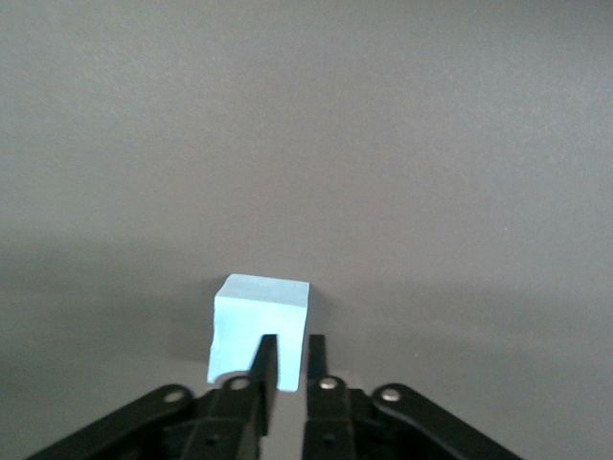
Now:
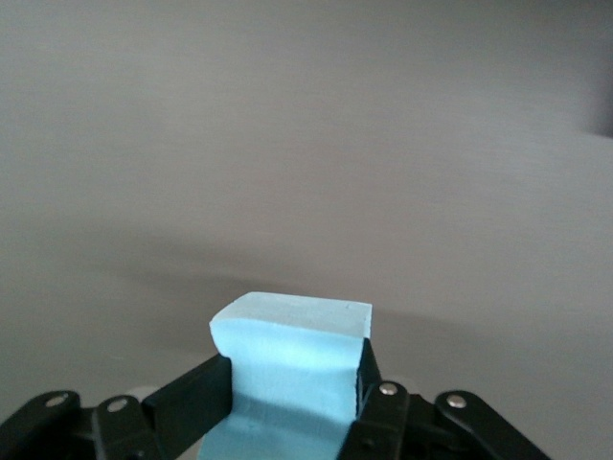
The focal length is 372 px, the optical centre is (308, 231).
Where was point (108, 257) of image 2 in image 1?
[346, 266]
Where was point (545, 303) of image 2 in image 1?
out of view
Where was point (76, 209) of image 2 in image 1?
[309, 218]
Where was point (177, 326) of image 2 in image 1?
[420, 329]
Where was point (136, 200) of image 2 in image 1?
[378, 204]
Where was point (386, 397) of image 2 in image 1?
on the gripper
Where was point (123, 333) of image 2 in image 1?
[361, 343]
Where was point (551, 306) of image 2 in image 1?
out of view
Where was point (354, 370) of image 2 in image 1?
moved
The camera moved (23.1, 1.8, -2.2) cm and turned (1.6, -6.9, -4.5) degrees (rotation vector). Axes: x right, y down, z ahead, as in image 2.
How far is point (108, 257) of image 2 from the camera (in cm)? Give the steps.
In image 1: (346, 266)
Lens distortion: small
Without the rotation = (346, 266) rotated by (-1.6, 6.9, 4.5) degrees = (389, 282)
Disparity in x = 389 − 108 = 281 px
Pixels from centre = 389 − 308 = 81 px
Depth = (focal length × move right − pixels from centre × move ahead) / disparity = (372 × 23.1 − 81 × (-2.2)) / 281 = (8593.2 − (-178.2)) / 281 = 8771.4 / 281 = 31.2 cm
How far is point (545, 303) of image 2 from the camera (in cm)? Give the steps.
In image 1: out of view, so can't triangulate
Depth by eye ≈ 28.1 cm
